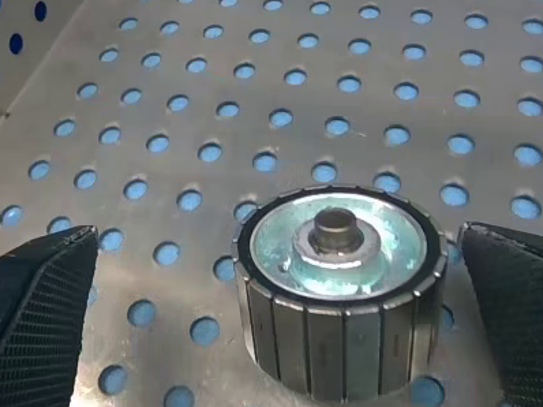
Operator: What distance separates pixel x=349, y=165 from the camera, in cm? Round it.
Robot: 15
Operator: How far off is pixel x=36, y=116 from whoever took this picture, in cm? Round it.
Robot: 17
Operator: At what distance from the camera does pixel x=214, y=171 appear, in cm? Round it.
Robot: 15
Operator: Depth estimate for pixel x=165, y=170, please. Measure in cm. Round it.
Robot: 15
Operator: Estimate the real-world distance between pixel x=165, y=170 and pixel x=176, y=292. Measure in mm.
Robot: 38
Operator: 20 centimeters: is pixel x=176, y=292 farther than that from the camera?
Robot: No
